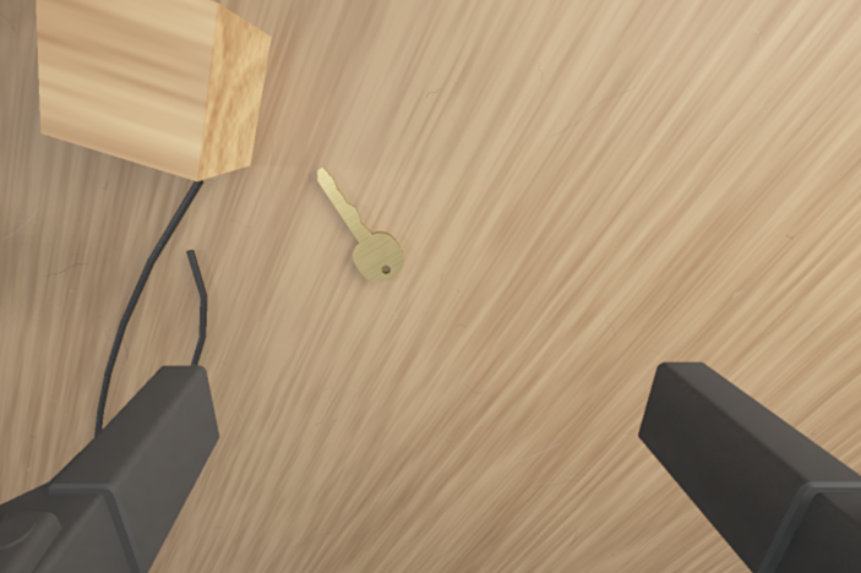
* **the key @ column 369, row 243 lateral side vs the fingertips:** left
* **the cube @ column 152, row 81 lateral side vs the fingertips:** left
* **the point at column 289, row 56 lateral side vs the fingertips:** left
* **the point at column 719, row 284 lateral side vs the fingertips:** right
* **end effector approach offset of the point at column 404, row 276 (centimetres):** 9.0
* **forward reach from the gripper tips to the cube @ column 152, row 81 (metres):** 0.045
